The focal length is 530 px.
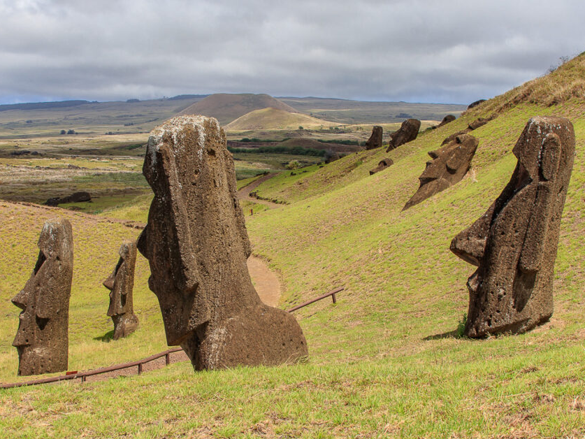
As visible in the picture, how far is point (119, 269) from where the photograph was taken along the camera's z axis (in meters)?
21.0

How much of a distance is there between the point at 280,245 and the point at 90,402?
2447 centimetres

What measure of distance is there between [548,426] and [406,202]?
2486 cm

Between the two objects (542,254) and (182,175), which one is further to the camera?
(542,254)

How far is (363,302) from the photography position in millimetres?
17928

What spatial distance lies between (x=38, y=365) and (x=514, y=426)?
13.5 metres

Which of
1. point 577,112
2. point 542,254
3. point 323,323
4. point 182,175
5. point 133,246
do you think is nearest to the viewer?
point 182,175

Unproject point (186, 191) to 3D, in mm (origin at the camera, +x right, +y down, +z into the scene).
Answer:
(-1727, -462, 8695)

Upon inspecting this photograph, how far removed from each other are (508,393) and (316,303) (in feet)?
46.9

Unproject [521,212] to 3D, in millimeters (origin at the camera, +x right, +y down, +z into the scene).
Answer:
(4529, -130, 10716)

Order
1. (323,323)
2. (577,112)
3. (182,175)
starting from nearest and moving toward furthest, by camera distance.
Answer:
(182,175) → (323,323) → (577,112)

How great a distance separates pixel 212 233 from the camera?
888 centimetres

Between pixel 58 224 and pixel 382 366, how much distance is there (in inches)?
432

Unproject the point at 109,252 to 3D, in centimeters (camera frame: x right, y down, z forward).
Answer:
(-1109, 201, 3204)

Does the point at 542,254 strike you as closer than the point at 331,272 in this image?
Yes

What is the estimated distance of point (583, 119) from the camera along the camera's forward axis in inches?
1107

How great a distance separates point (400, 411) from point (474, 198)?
17.9 m

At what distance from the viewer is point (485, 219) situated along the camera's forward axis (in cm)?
1141

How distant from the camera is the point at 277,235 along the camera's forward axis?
3373cm

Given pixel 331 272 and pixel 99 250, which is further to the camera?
pixel 99 250

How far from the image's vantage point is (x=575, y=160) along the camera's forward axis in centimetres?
2014

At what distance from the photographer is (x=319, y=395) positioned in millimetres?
6749

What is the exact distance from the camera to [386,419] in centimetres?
584
